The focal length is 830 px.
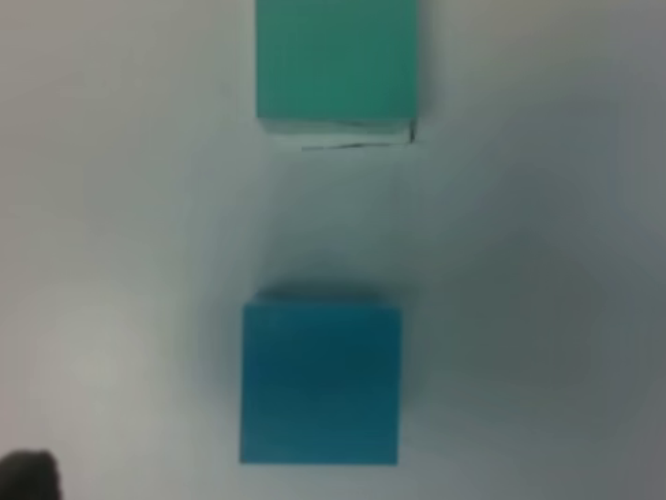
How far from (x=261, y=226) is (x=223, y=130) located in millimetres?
31

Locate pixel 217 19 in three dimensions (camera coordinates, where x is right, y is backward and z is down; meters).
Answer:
(-0.034, -0.251, -0.068)

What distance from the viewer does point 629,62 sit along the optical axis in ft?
0.833

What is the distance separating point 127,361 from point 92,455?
29 millimetres

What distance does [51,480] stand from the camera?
0.116 meters

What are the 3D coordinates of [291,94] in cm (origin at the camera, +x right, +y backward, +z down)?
(-1.0, -20.9, -3.9)

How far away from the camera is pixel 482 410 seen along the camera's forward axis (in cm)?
24.9

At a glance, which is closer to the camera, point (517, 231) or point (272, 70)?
point (272, 70)

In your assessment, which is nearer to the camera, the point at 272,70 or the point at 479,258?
the point at 272,70

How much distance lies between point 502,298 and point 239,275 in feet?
0.261

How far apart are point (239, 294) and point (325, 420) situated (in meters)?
0.056

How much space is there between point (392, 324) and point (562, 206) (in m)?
0.077

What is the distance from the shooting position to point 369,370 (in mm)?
208

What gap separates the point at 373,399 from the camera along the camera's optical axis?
8.19 inches

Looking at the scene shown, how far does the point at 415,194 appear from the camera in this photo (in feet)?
0.822

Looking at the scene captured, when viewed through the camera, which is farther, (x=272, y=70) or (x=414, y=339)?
(x=414, y=339)

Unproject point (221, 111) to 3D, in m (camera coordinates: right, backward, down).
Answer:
(-0.033, -0.250, -0.041)

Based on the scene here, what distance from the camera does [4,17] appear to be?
0.249 meters

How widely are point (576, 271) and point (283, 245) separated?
89mm

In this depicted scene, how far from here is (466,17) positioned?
25.3cm

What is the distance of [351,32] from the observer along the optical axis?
21.0cm
